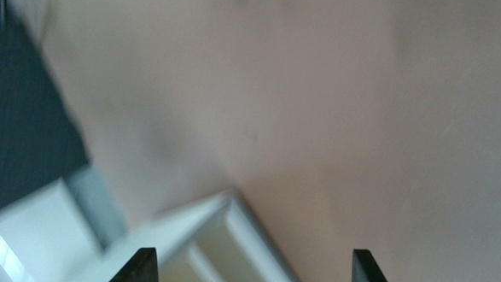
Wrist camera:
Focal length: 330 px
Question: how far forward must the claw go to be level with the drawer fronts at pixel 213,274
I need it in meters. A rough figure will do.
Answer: around 0.22 m

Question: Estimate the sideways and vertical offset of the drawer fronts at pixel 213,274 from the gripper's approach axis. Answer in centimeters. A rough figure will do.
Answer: 6 cm to the left / 11 cm down

